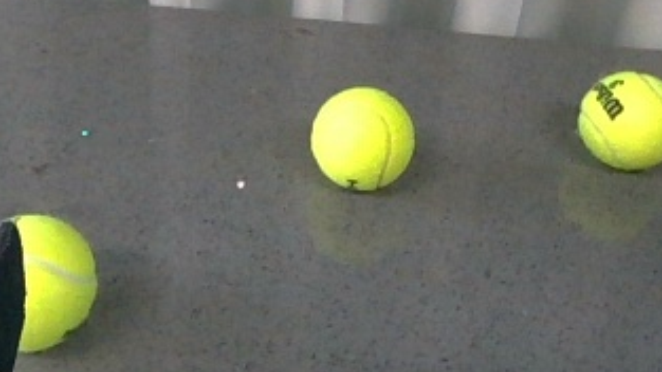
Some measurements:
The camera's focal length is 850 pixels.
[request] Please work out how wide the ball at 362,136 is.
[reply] Probably around 6.5cm.
